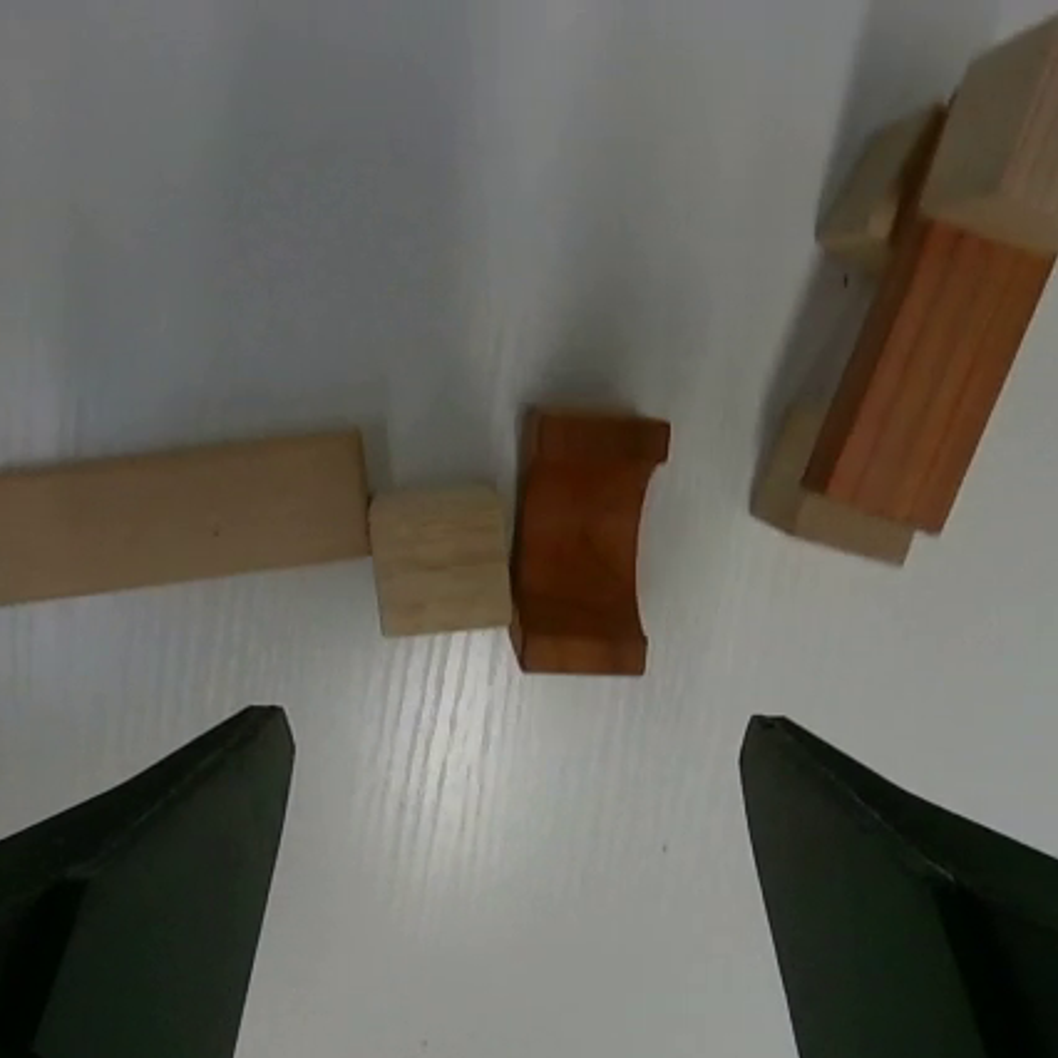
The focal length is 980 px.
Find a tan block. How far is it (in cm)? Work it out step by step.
Location: (438, 540)
Endpoints: (434, 489), (448, 632)
Span in pixels = √((448 − 434)² + (632 − 489)²) = 144 px
Real span ≈ 3.3 cm
Distance from the camera = focal length × real span / span in pixels = 980 × 3.3 / 144 = 22.5 cm
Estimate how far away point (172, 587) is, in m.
0.24
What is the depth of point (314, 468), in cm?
22.4
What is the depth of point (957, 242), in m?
0.20
